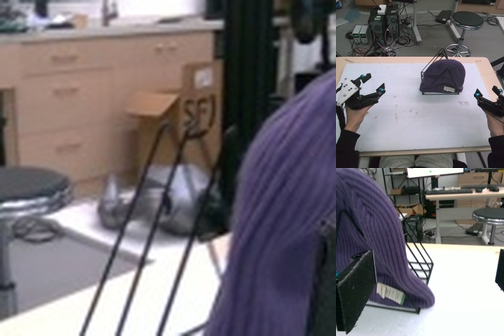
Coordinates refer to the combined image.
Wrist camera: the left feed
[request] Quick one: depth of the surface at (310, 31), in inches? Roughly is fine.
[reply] 153 in.
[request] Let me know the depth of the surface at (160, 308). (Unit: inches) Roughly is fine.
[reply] 23 in.
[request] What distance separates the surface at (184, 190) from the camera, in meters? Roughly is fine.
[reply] 2.59 m.
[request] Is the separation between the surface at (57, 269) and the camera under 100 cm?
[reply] No.
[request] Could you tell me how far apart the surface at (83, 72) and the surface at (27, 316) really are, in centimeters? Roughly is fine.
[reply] 270 cm.
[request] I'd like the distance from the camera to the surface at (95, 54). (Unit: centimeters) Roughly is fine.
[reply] 320 cm.
